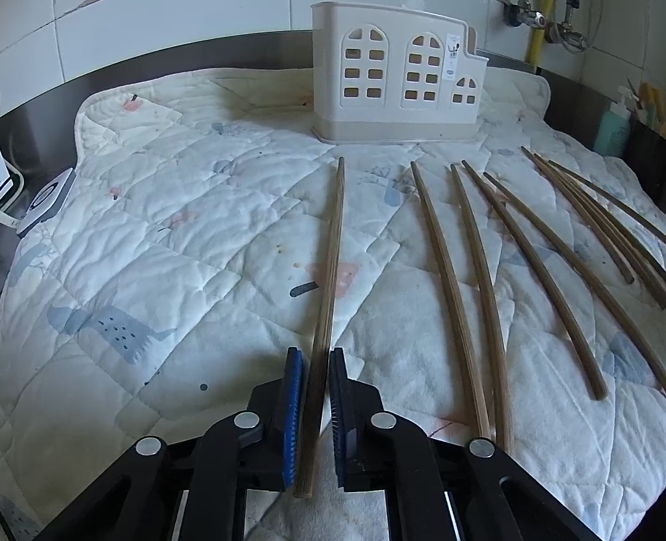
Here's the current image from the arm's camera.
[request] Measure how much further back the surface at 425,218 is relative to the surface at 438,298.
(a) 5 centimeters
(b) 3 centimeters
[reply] a
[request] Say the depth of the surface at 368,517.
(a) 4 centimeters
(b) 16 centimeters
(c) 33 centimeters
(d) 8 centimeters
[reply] d
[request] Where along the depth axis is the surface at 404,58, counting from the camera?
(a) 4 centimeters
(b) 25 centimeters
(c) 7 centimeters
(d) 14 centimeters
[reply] b
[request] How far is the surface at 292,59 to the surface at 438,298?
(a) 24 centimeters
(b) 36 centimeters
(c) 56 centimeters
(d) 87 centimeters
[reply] b
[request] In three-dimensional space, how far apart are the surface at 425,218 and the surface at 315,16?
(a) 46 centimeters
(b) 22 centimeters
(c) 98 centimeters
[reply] b
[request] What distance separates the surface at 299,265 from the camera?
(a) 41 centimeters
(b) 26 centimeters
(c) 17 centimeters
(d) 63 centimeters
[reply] c
